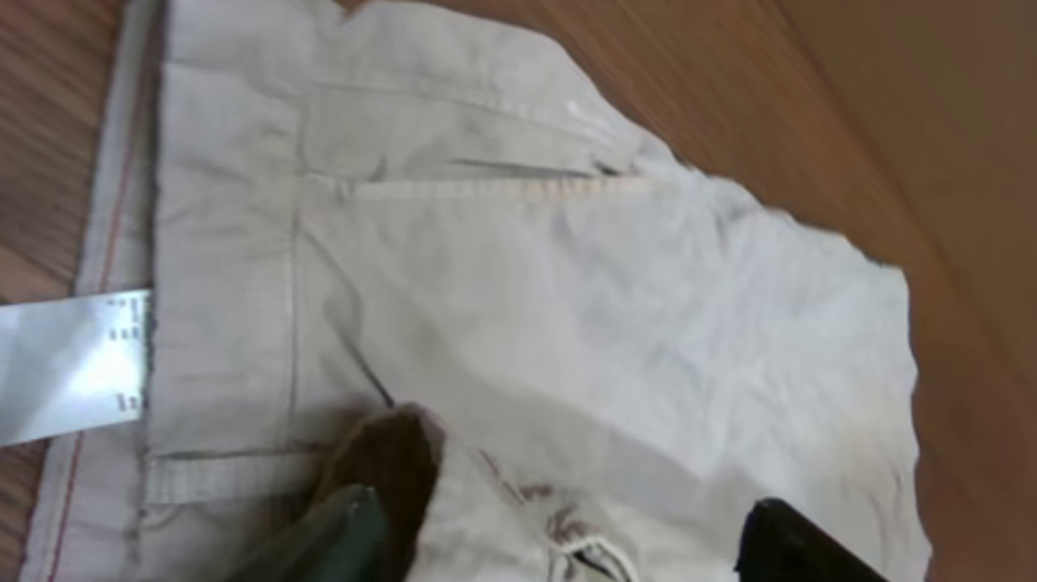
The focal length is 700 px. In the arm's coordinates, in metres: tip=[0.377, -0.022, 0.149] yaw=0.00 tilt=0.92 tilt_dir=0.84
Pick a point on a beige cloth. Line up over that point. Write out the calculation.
Beige cloth: at (444, 244)
Where the gripper would land: (227, 452)
Error right in the image ≈ 0.068 m
Error up in the image ≈ 0.075 m
Image right, in the arm's axes = (cos(yaw), sin(yaw)) = (cos(0.00), sin(0.00)) = (1.000, 0.000)
Image up, in the arm's axes = (-sin(yaw), cos(yaw)) = (0.000, 1.000)
Move = error right · image right + error up · image up = 0.068 · (1.000, 0.000) + 0.075 · (0.000, 1.000) = (0.068, 0.075) m
New position = tip + move = (0.377, -0.022) + (0.068, 0.075) = (0.445, 0.053) m
Length of the move = √(0.068² + 0.075²) = 0.101 m
Lined up before moving (within 0.02 m)? 0.101 ≥ 0.02, so no
